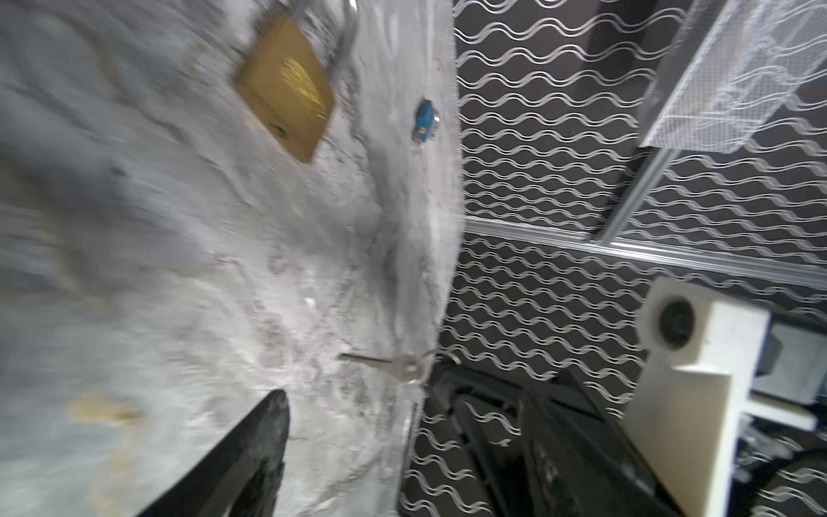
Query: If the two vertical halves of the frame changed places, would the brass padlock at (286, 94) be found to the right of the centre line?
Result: yes
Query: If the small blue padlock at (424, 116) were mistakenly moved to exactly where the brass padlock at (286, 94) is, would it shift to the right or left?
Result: left
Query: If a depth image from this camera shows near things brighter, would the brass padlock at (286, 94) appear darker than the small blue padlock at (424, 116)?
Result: no
